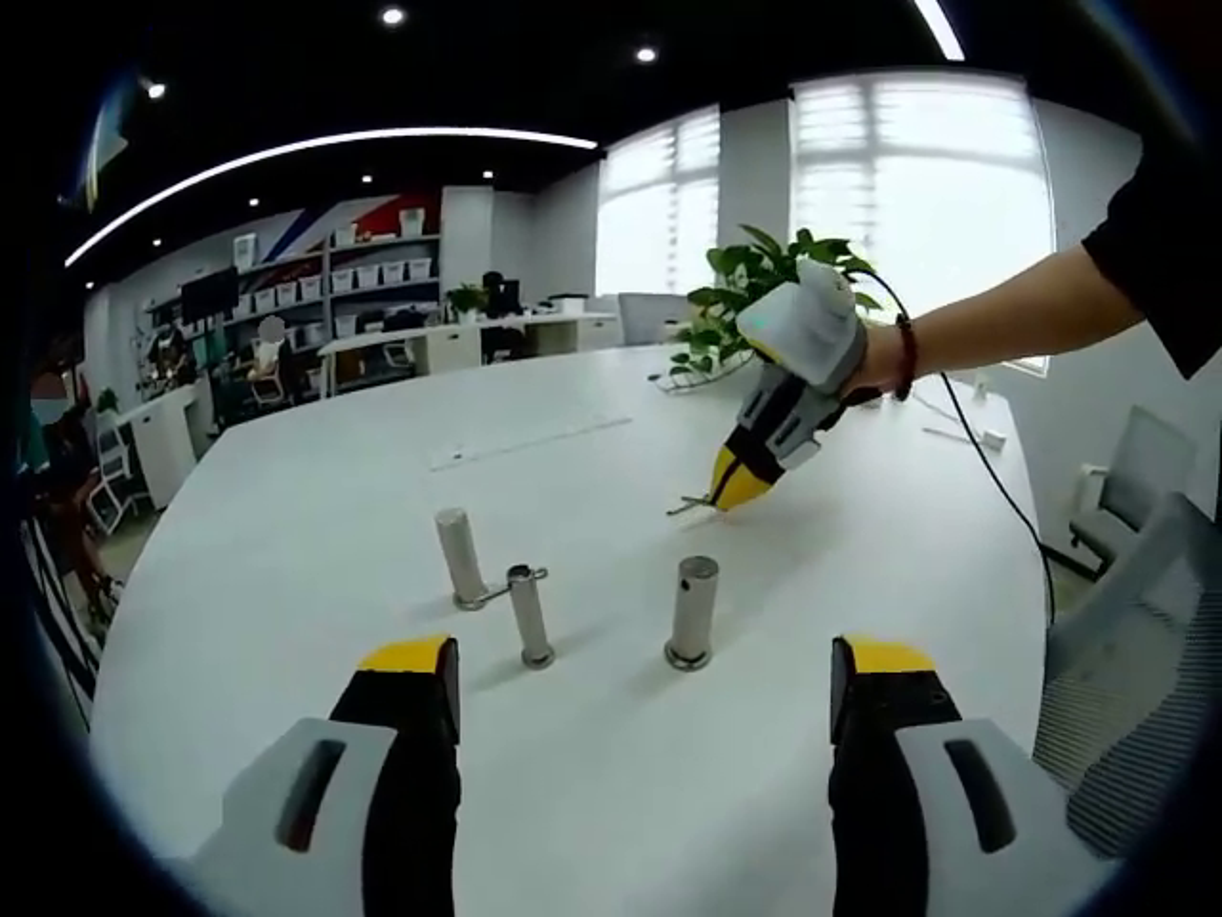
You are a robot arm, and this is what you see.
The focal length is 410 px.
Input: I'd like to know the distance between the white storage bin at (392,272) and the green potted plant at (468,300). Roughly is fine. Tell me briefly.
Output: About 204 cm, straight-line.
